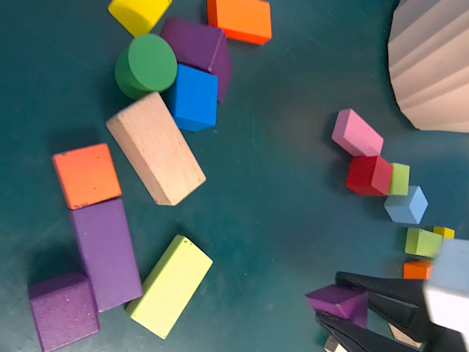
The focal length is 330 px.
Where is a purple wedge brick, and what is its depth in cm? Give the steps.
Position in the image: (100, 226)
Edges: (95, 204), (120, 304)
Span in pixels = √((120 - 95)² + (304 - 204)²) = 103 px
Real span ≈ 6.0 cm
Distance = focal length × real span / span in pixels = 330 × 6.0 / 103 = 19.2 cm
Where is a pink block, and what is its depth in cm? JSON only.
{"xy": [355, 136], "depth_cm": 31.9}
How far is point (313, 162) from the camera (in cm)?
31.1
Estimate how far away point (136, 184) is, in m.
0.22
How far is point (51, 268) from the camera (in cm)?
19.6
